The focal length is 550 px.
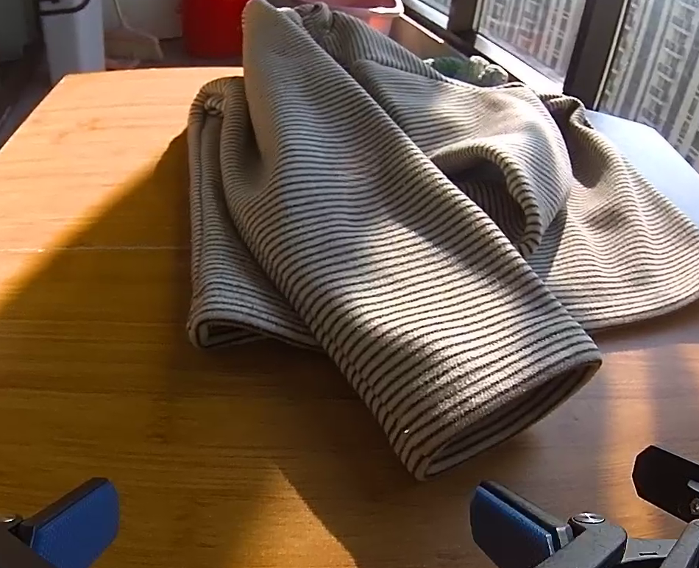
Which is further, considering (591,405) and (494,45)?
(494,45)

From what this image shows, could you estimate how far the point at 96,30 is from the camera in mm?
1656

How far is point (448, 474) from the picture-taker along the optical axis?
0.587 ft

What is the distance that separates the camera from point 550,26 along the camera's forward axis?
4.730ft

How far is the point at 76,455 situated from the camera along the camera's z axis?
0.163 metres

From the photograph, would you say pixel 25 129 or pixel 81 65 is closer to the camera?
pixel 25 129

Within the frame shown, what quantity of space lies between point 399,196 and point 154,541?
163mm

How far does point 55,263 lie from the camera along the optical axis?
0.772 ft

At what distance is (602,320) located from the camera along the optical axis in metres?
0.249

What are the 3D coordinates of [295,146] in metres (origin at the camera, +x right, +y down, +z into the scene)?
(-0.023, -0.061, 0.237)

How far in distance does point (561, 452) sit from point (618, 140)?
0.375m

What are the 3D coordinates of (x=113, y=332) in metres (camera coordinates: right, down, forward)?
(-0.096, 0.018, 0.207)

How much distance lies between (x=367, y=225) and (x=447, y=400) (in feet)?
0.270

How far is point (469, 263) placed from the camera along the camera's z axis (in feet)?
0.672

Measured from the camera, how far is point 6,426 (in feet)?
0.542

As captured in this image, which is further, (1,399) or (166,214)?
(166,214)

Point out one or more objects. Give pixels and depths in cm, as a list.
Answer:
- wooden worktop (34, 344): 19.6 cm

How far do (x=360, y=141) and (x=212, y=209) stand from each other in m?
0.075
